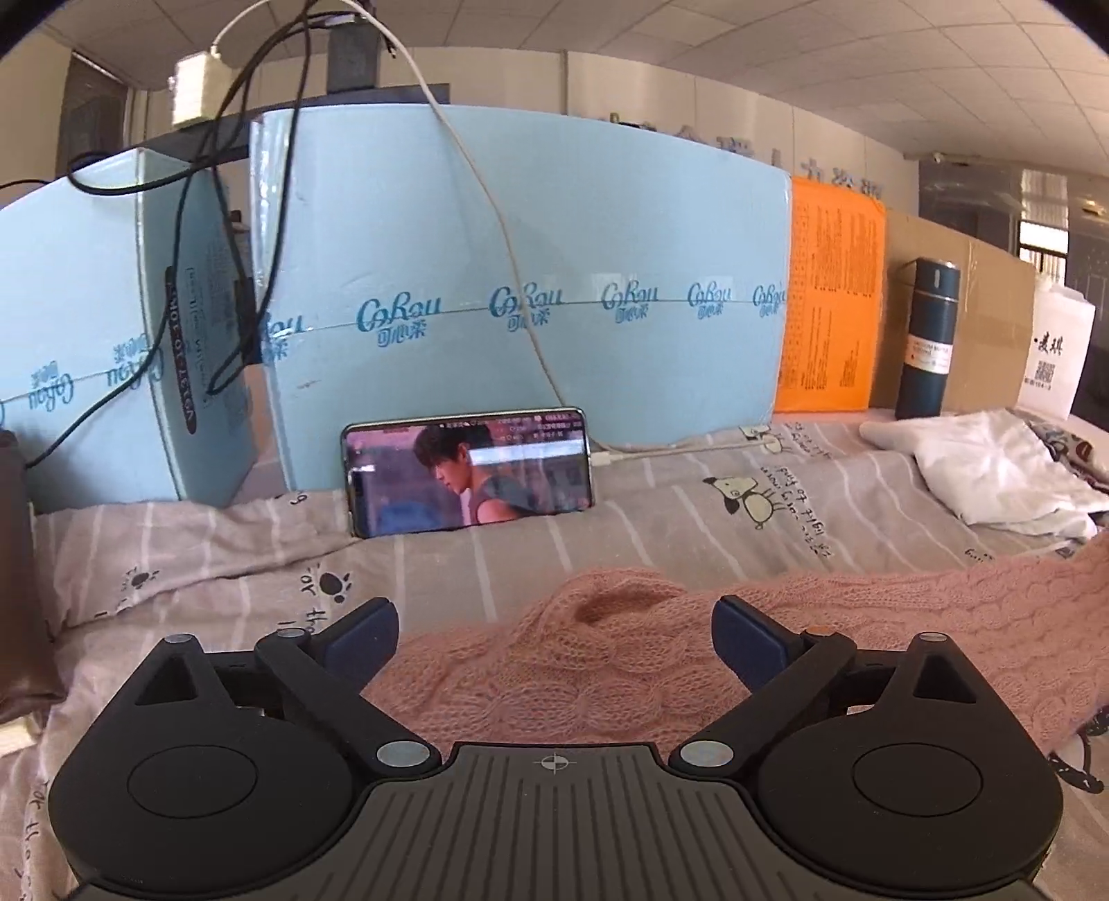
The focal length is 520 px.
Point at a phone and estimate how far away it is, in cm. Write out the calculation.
Position in the image: (441, 473)
Endpoints: (346, 482), (590, 458)
Apparent span = √((590 − 346)² + (482 − 458)²) = 245 px
True span ≈ 15.6 cm
Depth = focal length × true span / apparent span = 520 × 15.6 / 245 = 33.1 cm
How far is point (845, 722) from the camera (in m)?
0.061
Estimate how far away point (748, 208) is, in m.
0.392
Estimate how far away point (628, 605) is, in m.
0.179
